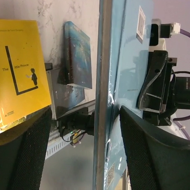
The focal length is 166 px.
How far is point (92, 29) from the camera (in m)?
0.75
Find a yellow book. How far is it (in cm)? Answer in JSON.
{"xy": [8, 68], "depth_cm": 34.9}
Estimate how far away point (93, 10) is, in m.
0.75
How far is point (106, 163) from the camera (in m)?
0.14
